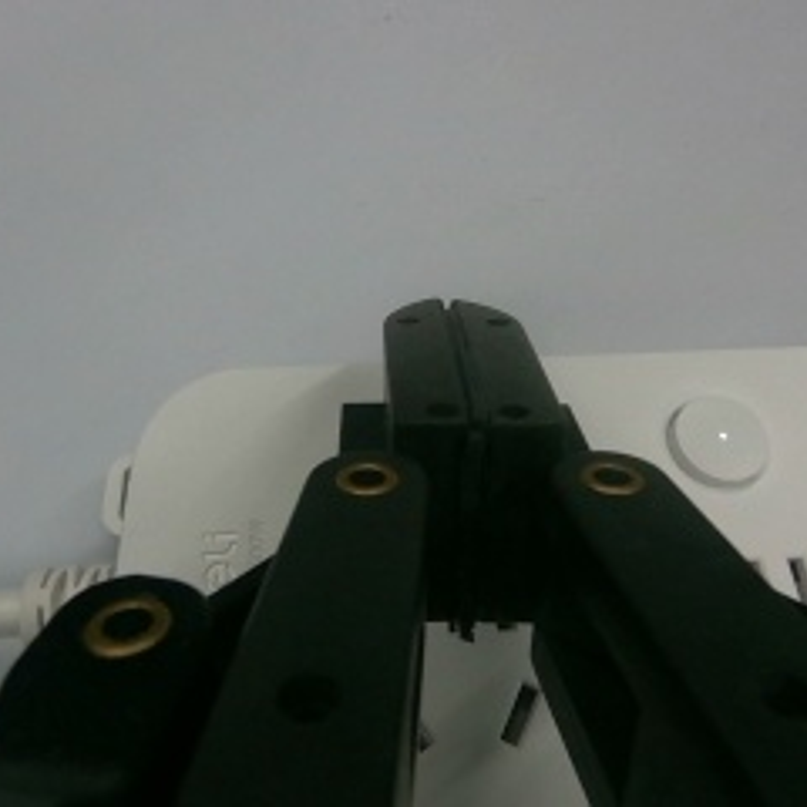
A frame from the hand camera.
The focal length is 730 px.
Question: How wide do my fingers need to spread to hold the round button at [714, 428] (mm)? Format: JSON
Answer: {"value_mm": 14}

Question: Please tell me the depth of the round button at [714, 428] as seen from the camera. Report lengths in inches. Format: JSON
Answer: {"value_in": 4.4}

